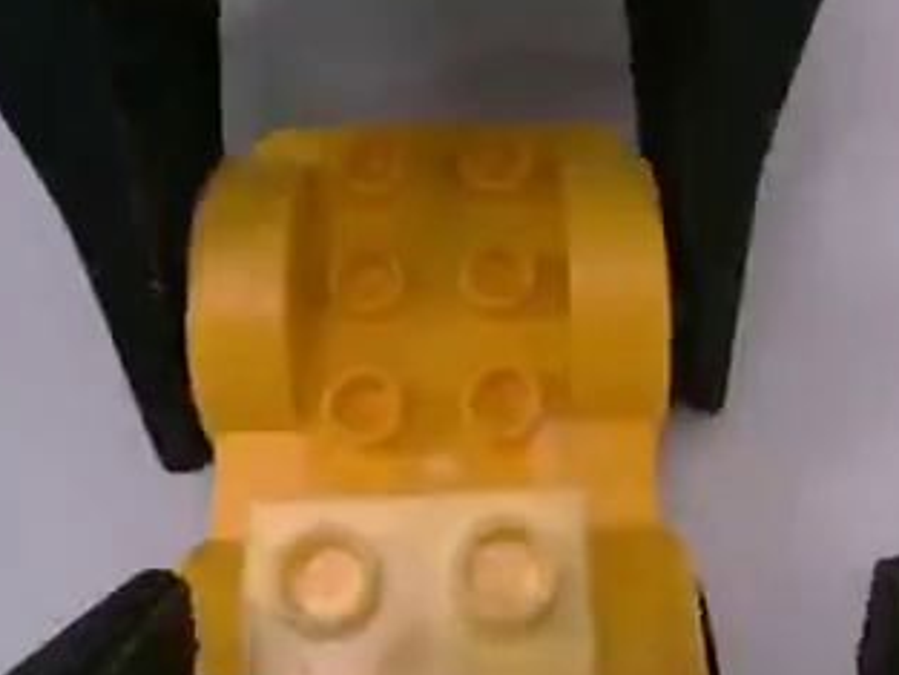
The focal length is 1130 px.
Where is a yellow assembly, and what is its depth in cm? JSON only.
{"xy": [458, 673], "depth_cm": 10.4}
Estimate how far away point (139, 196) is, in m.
0.121
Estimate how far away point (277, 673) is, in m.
0.105
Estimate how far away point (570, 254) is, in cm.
12.7
